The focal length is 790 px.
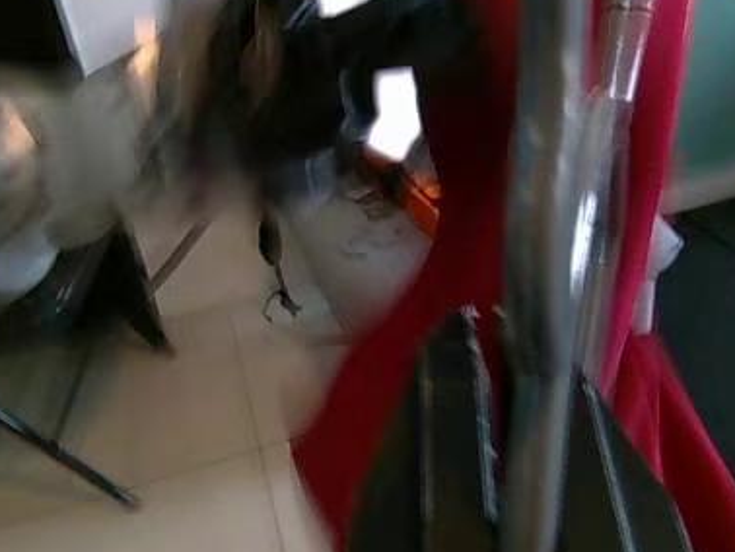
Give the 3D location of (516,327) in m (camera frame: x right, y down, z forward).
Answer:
(0.014, 0.005, 0.071)

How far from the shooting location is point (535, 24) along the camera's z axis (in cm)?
6.4

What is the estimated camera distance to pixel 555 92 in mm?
64

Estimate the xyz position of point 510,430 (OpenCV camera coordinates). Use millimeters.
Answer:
(13, 14, 74)

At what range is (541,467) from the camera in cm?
7.0

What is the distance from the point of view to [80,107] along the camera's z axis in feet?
0.993

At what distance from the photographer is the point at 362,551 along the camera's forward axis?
0.236 feet

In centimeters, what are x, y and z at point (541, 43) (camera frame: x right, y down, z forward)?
(1.5, -1.9, 6.4)

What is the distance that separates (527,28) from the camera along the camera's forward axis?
0.065 meters

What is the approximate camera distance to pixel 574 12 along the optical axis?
0.064 m

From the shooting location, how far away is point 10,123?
0.998ft

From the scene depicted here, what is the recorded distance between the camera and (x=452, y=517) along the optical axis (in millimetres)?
70
